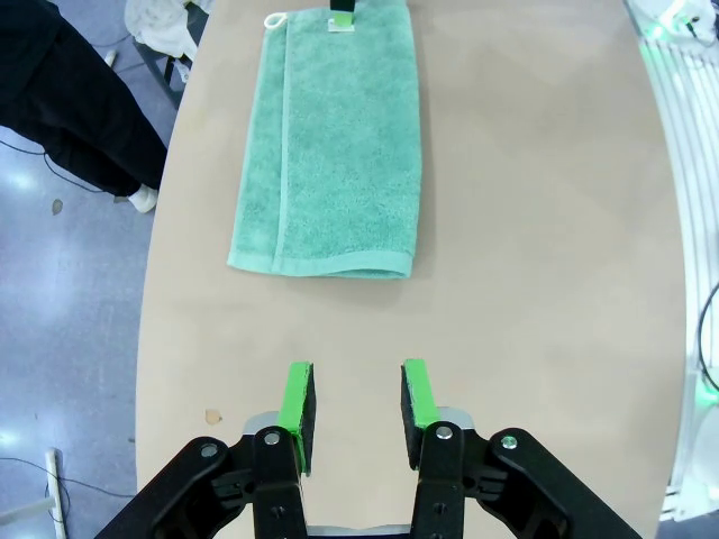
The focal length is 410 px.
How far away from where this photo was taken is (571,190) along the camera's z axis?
375 mm

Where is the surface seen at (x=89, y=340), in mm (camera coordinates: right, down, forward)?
(-1098, 261, 1400)

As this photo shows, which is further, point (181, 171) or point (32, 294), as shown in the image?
point (32, 294)

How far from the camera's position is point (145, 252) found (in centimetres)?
141.8

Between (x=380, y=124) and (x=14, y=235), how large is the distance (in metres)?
2.147

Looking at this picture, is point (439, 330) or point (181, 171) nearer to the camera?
point (439, 330)

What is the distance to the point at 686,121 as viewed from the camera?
504 mm

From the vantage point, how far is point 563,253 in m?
0.367

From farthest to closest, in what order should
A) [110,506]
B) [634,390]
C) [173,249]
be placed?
1. [110,506]
2. [173,249]
3. [634,390]

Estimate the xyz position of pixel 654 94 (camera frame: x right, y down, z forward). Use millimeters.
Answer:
(371, -229, 378)

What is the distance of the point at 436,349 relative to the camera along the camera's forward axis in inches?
14.57

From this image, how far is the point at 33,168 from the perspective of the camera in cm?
160.6

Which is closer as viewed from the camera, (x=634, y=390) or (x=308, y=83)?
(x=634, y=390)

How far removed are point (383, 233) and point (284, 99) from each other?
196 millimetres

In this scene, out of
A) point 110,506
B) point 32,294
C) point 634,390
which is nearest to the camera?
point 634,390

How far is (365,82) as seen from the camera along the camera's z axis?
0.421m

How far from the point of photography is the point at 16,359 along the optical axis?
1.454 meters

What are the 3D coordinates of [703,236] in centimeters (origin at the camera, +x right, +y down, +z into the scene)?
(54.5, -6.4, 47.5)

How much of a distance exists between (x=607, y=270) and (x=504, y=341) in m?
0.132

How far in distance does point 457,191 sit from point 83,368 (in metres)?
1.649

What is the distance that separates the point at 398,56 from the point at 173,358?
16.54 inches

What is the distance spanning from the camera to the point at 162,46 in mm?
1065

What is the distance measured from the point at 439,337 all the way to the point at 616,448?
22.3cm
